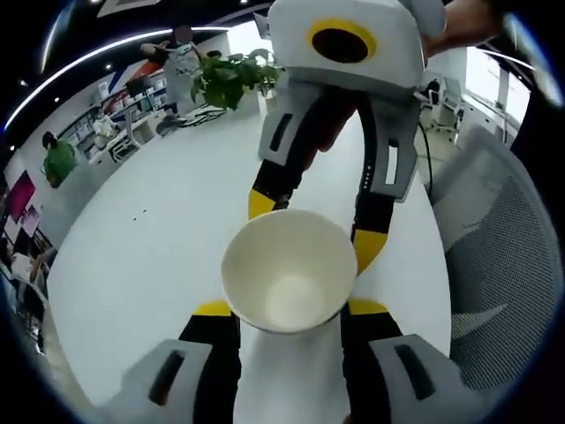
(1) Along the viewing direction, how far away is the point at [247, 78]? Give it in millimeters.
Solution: 546
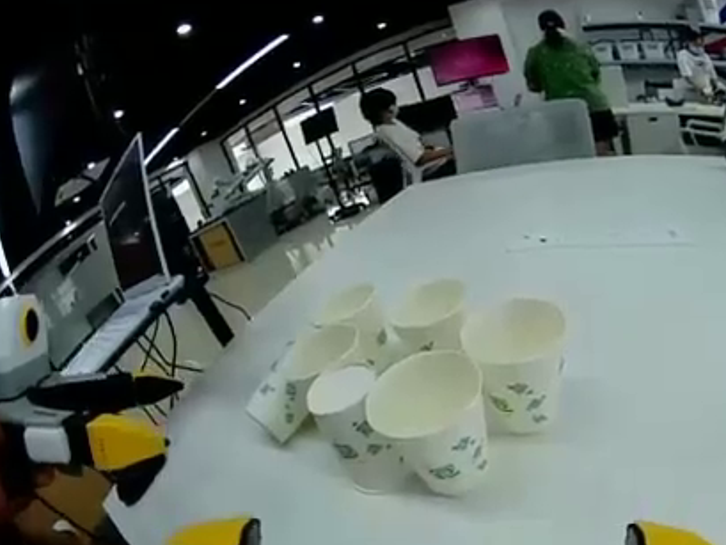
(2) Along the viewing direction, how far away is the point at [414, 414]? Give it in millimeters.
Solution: 208
